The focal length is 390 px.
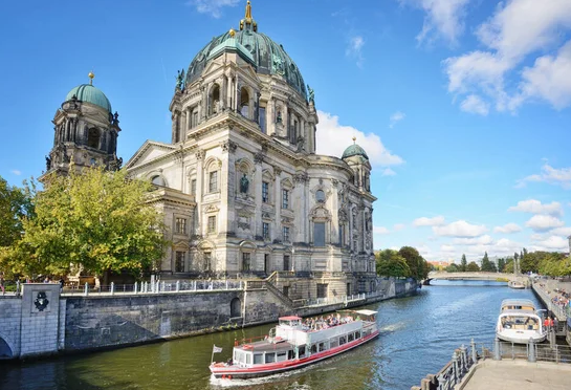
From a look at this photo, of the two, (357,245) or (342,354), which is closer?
(342,354)

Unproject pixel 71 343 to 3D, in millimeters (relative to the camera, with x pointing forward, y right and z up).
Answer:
(25641, -13844, -9611)

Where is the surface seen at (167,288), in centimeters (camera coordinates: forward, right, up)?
(3524, -1058, -839)

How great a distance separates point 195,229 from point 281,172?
14413 millimetres

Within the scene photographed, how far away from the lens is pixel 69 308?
85.0 ft

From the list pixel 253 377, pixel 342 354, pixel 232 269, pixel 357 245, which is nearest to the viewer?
pixel 253 377

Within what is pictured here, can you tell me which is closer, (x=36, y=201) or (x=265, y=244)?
(x=36, y=201)

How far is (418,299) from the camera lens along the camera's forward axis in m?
77.5

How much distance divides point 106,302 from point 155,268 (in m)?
14.6

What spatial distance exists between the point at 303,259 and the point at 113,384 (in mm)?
36161

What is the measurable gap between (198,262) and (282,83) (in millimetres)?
32157

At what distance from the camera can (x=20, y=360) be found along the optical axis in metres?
23.6

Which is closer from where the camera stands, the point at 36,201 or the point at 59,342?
the point at 59,342

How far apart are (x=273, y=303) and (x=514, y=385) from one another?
2929cm

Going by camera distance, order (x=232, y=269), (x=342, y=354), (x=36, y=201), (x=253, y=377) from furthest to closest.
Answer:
(x=232, y=269) → (x=36, y=201) → (x=342, y=354) → (x=253, y=377)

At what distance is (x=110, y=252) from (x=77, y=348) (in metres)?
8.25

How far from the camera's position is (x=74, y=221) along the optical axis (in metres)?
31.3

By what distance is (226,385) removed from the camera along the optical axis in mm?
20607

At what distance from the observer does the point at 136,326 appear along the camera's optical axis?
29.0m

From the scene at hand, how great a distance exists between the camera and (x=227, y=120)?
1709 inches

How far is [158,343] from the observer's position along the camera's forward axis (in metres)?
29.7

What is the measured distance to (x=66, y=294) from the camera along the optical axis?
27.7 m

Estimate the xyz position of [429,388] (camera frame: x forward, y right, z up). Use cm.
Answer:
(1271, 470, -633)
